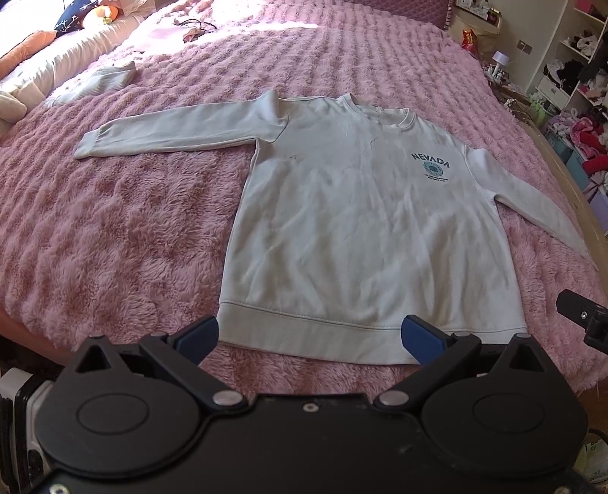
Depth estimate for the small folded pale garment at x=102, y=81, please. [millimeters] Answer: 627 mm.
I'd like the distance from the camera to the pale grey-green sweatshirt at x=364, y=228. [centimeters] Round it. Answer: 44 cm.
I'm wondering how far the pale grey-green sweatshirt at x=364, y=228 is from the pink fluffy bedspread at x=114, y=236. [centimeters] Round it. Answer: 41 cm.
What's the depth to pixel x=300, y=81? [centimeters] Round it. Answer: 72 cm.
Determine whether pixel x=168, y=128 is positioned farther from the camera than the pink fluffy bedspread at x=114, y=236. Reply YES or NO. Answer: YES.
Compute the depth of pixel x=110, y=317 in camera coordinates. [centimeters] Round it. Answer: 31 cm.
